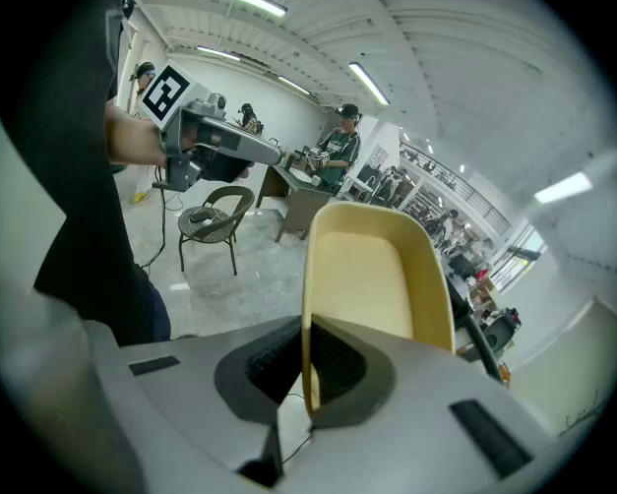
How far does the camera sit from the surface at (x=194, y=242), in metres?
1.21 m
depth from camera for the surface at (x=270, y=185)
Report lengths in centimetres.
186 cm
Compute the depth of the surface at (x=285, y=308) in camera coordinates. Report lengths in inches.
47 in
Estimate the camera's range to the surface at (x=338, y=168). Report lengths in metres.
1.50 m
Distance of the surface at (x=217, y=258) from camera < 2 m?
yes
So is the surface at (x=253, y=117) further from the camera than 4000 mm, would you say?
no
